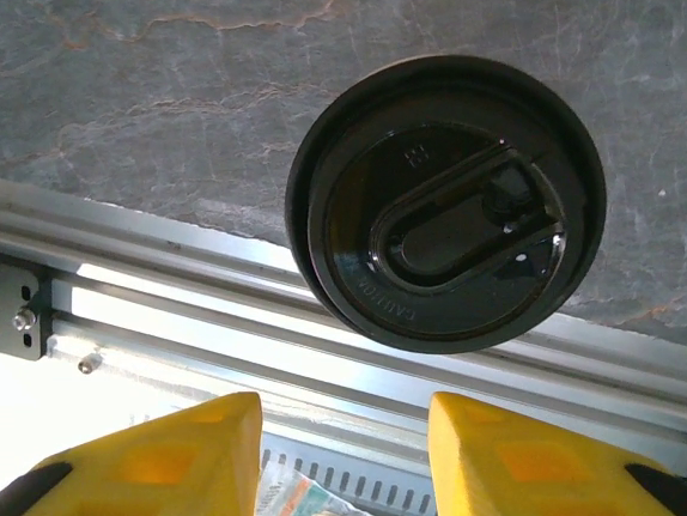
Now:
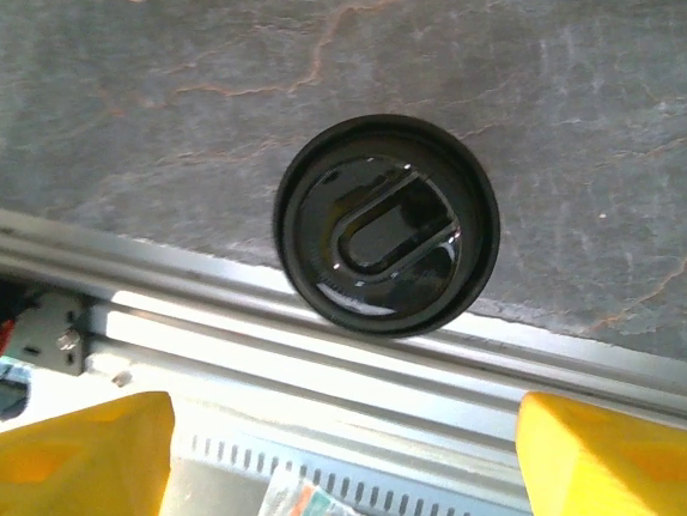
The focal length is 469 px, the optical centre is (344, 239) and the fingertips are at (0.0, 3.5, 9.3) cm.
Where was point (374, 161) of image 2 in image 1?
[448, 130]
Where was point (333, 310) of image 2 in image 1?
[370, 324]
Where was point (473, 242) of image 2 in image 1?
[578, 246]
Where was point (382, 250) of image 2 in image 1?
[448, 255]
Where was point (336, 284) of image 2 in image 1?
[379, 293]
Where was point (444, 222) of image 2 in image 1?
[543, 220]
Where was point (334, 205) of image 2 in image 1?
[382, 189]
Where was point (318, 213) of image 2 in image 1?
[358, 200]
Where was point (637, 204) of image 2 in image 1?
out of view
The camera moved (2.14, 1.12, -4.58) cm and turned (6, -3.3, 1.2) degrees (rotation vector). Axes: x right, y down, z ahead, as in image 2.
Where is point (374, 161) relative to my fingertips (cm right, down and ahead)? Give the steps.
In image 1: (448, 130)
Lens distortion: small
Corrected for the turn = (448, 130) rotated by (-6, 3.3, -1.2) degrees = (473, 177)
Parallax in x = 473 - 374 = 99 px
Pixels from centre = 473 - 344 = 129 px
Depth = (focal length * move right - pixels from centre * move ahead) / parallax = (469 * 2.14 - 129 * (-4.58)) / 99 = (1003.66 - (-590.82)) / 99 = 1594.48 / 99 = 16.1 cm
Right of the camera = (x - centre x) * depth / focal length = (374 - 344) * 16.1 / 469 = 1.0 cm
Down from the camera = (y - centre y) * depth / focal length = (161 - 239) * 16.1 / 469 = -2.7 cm
Offset = (right, down, depth) - fingertips = (1.0, -2.7, 16.1) - (0.0, 3.5, 9.3) = (1.0, -6.2, 6.8) cm
Between the fingers? no
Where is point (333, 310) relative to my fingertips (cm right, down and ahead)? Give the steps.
In image 1: (370, 324)
Lens distortion: small
Corrected for the turn = (370, 324) rotated by (-6, 3.3, -1.2) degrees = (401, 376)
Parallax in x = 401 - 333 = 68 px
Pixels from centre = 401 - 344 = 57 px
Depth = (focal length * move right - pixels from centre * move ahead) / parallax = (469 * 2.14 - 57 * (-4.58)) / 68 = (1003.66 - (-261.06)) / 68 = 1264.72 / 68 = 18.6 cm
Right of the camera = (x - centre x) * depth / focal length = (333 - 344) * 18.6 / 469 = -0.4 cm
Down from the camera = (y - centre y) * depth / focal length = (310 - 239) * 18.6 / 469 = 2.8 cm
Offset = (right, down, depth) - fingertips = (-0.4, 2.8, 18.6) - (0.0, 3.5, 9.3) = (-0.4, -0.7, 9.3) cm
Between the fingers? no
